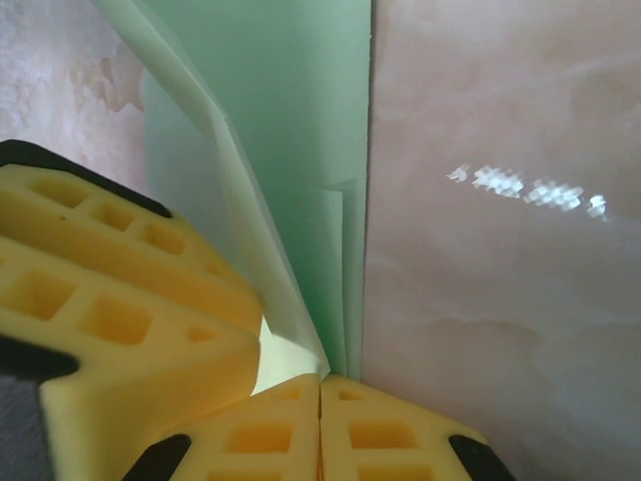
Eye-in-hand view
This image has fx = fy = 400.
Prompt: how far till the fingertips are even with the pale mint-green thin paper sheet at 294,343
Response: About 0.5 cm.

